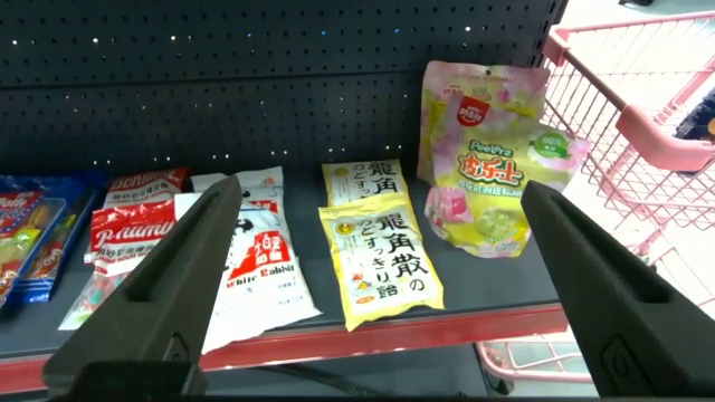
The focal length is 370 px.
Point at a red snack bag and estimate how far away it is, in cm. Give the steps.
Pixel: (145, 188)
Edges: (108, 193), (182, 182)
Size in the image = sqrt((182 - 108)^2 + (193 - 182)^2) = 75 px
Real size ≈ 11.0 cm
Distance = focal length * real size / size in the image = 370 * 11.0 / 75 = 54.3 cm
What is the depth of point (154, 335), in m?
0.071
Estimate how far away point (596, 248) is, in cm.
10.0
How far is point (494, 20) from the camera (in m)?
0.487
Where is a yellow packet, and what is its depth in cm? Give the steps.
Pixel: (388, 280)
Edges: (336, 269), (423, 249)
Size in the image = sqrt((423 - 336)^2 + (269 - 249)^2) = 89 px
Real size ≈ 11.7 cm
Distance = focal length * real size / size in the image = 370 * 11.7 / 89 = 48.6 cm
